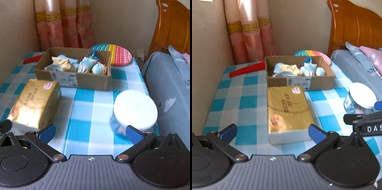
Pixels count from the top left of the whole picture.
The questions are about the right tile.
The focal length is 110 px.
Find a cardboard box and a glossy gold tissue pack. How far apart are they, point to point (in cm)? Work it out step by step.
Cardboard box: pixel (300, 75), depth ~ 32.3 cm
Glossy gold tissue pack: pixel (288, 109), depth ~ 23.1 cm
Gap in the image plane ~ 10.6 cm
Depth gap = 32.3 - 23.1 = 9.2 cm
Total distance = sqrt(gap in the image plane**2 + depth gap**2) = sqrt(10.6**2 + 9.2**2) = 14.0 cm
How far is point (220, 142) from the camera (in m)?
0.076
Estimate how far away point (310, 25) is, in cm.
93.1
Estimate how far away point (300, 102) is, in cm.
24.3
